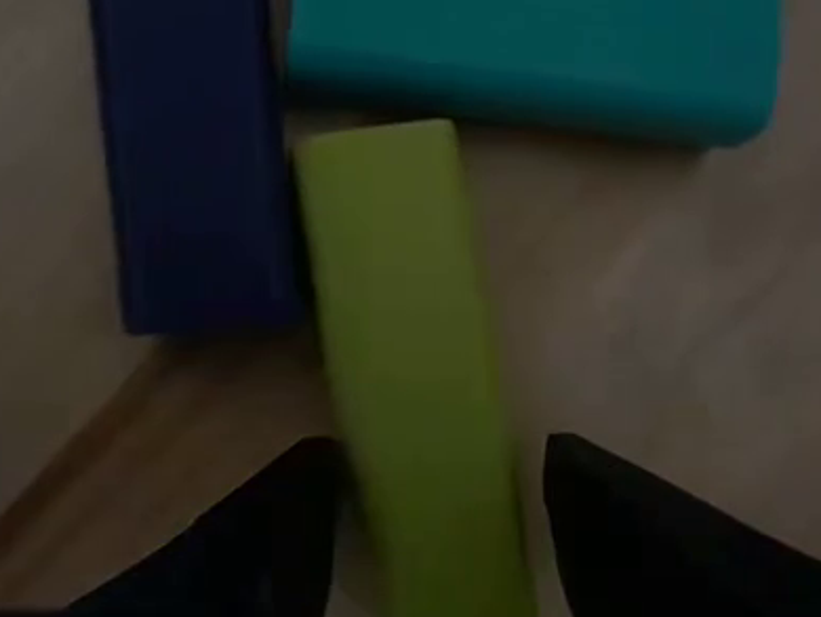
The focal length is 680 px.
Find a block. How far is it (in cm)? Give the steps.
Pixel: (403, 310)
Edge pixels: (336, 400), (495, 371)
Size in the image = √((495 - 336)² + (400 - 371)²) = 162 px
Physical size ≈ 2.3 cm
Depth = focal length × physical size / size in the image = 680 × 2.3 / 162 = 9.7 cm
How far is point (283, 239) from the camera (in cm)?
9.5
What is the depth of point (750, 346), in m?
0.122
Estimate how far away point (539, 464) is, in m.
0.116
